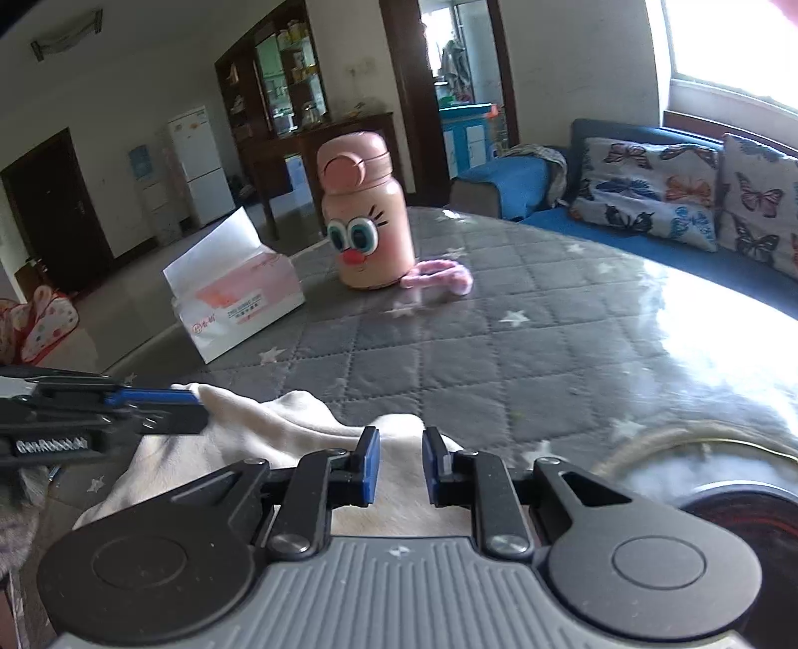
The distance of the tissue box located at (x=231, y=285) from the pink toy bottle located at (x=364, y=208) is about 14.3 centimeters.
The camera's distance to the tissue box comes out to 32.0 centimeters.
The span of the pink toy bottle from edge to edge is 7.9 centimeters.
